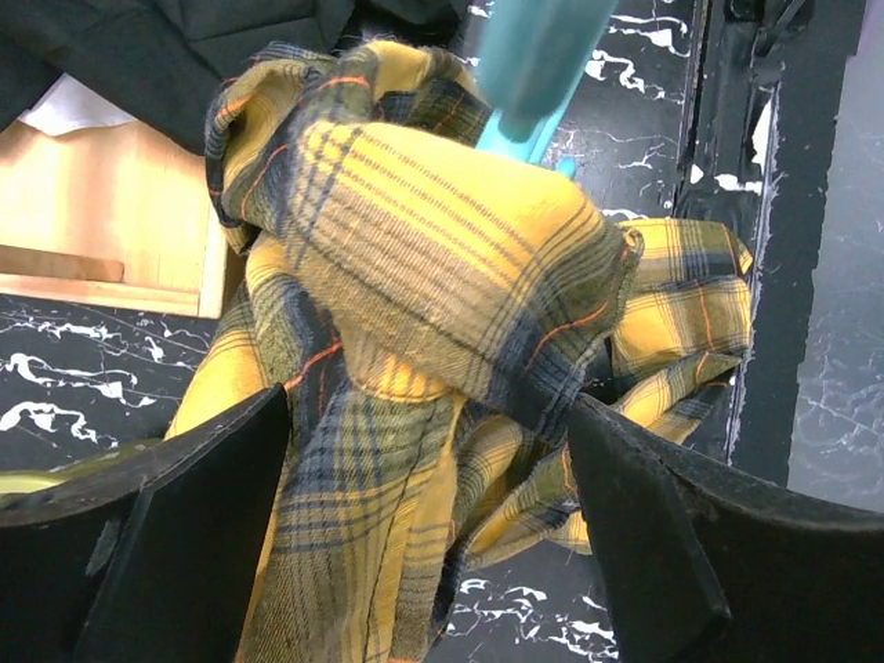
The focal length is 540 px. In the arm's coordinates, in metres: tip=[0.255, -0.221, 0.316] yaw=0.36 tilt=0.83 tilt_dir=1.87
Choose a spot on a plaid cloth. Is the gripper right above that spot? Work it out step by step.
Plaid cloth: at (434, 297)
Going straight down, the gripper lands at: (425, 404)
Error right in the image: about 0.000 m
Error up in the image: about 0.028 m
Image right, in the arm's axes = (cos(yaw), sin(yaw)) = (cos(0.36), sin(0.36)) = (0.936, 0.352)
Image up, in the arm's axes = (-sin(yaw), cos(yaw)) = (-0.352, 0.936)
Move = error right * image right + error up * image up = 0.000 * (0.936, 0.352) + 0.028 * (-0.352, 0.936) = (-0.010, 0.026) m
New position = tip + move = (0.255, -0.221) + (-0.010, 0.026) = (0.245, -0.195) m
Distance to move = sqrt((-0.010)^2 + 0.026^2) = 0.028 m
Lined up (within 0.02 m)? 0.028 >= 0.02, so no
